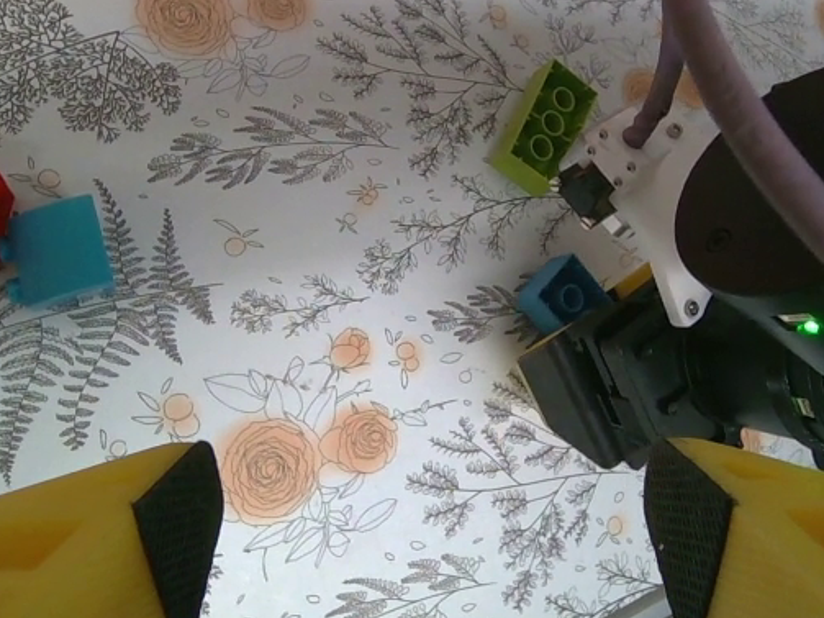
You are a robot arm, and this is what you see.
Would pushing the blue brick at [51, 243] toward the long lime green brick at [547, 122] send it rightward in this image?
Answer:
Yes
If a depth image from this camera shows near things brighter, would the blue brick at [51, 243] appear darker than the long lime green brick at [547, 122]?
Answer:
No
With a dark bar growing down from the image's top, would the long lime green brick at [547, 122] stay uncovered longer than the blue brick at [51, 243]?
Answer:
No
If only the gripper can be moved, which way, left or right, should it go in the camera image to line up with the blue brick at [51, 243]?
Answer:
Left
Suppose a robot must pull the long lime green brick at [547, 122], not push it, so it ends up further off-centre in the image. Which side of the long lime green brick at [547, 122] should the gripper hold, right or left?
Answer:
Right
